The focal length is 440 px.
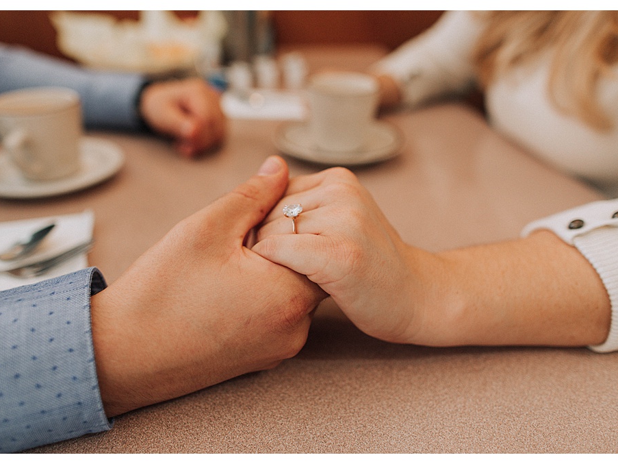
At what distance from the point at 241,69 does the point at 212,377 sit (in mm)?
934

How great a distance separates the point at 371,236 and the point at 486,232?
26 cm

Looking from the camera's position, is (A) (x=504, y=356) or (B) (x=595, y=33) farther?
(B) (x=595, y=33)

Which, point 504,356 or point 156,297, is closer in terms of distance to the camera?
point 156,297

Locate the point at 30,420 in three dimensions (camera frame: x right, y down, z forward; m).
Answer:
(-0.19, 0.13, 0.29)

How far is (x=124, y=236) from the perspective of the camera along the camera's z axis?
1.72ft

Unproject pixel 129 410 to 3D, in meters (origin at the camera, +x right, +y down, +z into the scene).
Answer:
(-0.14, 0.14, 0.33)

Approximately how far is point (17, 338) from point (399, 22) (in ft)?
6.26

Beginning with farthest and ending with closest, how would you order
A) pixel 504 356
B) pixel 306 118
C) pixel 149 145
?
pixel 306 118
pixel 149 145
pixel 504 356

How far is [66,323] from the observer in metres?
0.32

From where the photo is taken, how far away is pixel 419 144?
32.9 inches

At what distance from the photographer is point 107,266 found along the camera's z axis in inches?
18.4

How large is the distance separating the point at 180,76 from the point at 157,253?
0.98 meters

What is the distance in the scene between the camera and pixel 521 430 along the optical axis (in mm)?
330

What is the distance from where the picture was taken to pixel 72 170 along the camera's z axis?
0.65 meters

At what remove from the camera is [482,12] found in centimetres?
100

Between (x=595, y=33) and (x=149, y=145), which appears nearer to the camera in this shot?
(x=595, y=33)

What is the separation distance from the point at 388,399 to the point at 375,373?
3cm

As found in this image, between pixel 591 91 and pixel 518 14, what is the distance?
0.27 meters

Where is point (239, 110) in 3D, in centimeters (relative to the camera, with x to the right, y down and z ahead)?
(-16, -28, 100)

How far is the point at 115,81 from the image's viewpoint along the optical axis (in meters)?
0.88

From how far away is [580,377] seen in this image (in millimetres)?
381

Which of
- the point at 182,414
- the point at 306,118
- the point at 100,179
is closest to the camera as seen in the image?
the point at 182,414
